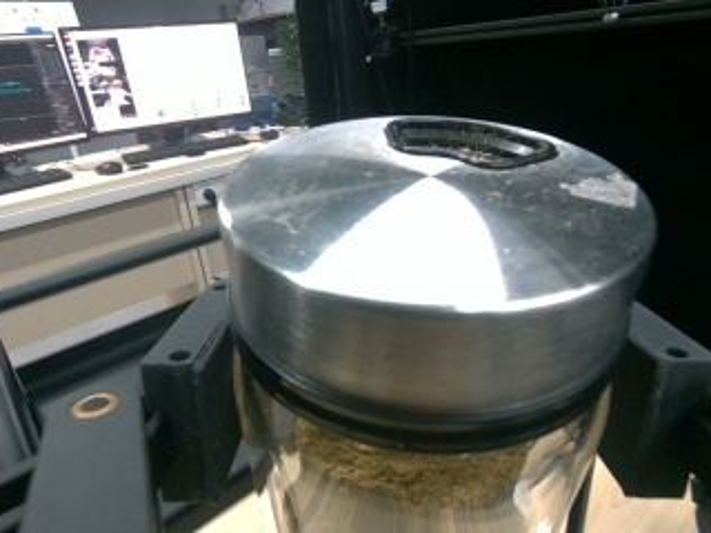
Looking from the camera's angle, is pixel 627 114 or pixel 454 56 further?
pixel 454 56

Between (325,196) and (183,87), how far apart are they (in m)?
1.90

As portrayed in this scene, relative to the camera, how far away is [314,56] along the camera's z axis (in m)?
1.28

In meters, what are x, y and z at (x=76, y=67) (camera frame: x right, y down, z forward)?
(-0.915, -0.653, 1.584)

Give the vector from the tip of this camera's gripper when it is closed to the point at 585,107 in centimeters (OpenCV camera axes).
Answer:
(48.4, -34.9, 91.2)

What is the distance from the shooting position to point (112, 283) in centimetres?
143.7

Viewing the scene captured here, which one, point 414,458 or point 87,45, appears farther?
point 87,45

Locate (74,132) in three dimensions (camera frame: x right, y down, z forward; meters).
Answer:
(-0.942, -0.451, 1.620)

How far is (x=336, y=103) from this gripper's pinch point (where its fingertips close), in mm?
1310

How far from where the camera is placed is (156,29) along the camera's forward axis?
1668 mm

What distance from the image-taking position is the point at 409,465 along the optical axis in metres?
0.06

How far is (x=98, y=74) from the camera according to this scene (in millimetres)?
1619

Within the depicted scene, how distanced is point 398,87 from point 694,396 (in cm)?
135.4

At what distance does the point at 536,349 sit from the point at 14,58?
1.88m

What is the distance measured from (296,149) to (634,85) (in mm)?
1084

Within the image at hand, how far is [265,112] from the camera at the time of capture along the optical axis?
6.356ft

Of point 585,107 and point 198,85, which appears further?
point 198,85

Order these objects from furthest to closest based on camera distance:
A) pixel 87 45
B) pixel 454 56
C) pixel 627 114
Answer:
pixel 87 45 > pixel 454 56 > pixel 627 114

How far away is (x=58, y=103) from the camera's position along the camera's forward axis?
1.58m

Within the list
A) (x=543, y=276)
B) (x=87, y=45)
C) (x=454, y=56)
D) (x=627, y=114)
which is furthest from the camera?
(x=87, y=45)

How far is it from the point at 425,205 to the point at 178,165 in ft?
5.07

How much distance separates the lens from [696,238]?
0.92m

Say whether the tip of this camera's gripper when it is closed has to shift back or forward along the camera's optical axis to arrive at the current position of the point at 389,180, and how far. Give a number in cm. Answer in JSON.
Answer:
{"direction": "back", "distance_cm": 4.0}

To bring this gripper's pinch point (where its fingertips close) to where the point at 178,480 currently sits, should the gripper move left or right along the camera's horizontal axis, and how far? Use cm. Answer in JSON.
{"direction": "left", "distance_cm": 4.1}

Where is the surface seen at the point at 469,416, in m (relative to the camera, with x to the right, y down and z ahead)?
(0.014, 0.018, 0.058)

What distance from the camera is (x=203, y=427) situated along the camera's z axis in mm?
74
